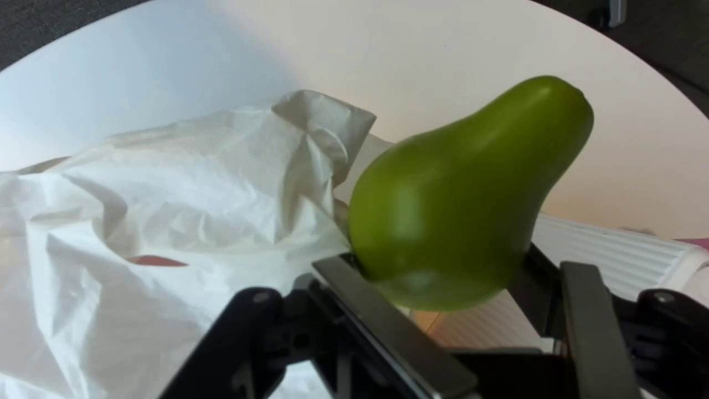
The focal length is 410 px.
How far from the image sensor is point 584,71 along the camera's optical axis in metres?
0.37

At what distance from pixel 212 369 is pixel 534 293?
0.357 feet

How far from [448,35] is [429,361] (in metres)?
0.33

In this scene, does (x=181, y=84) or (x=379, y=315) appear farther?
(x=181, y=84)

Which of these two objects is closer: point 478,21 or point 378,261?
point 378,261

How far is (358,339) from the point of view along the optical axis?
0.09 m

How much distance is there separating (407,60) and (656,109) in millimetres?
243

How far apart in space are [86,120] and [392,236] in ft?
0.93

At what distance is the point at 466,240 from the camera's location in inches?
5.07

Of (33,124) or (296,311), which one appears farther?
(33,124)

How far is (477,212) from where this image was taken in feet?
0.42

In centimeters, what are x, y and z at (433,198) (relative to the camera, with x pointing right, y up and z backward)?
(2.4, 0.1, -12.6)

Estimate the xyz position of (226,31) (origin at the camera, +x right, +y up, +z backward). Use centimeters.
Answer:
(-10.1, 13.3, -31.6)

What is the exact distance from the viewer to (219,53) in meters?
0.32

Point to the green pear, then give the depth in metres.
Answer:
[471, 194], 0.126 metres

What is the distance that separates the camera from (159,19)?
306 mm

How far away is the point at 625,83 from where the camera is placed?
0.38 m

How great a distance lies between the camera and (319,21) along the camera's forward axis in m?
0.33
